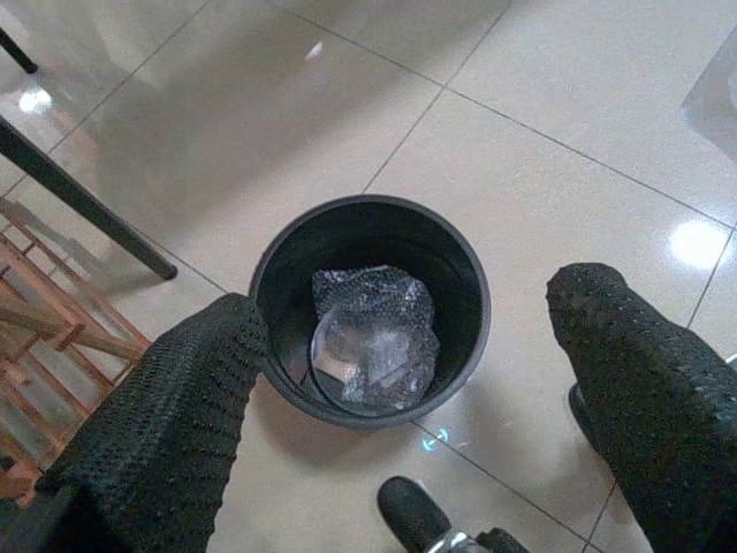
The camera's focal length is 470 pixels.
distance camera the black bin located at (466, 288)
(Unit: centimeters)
Approximately 51.5 centimeters.
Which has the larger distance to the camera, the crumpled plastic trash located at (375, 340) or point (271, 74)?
Point (271, 74).
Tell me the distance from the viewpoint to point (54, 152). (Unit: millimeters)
Approximately 816 millimeters.
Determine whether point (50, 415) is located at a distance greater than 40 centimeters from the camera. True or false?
True.
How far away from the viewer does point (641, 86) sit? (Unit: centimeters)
Approximately 86.6 centimeters.
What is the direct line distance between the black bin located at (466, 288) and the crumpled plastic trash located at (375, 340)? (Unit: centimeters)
Approximately 20.1 centimeters.
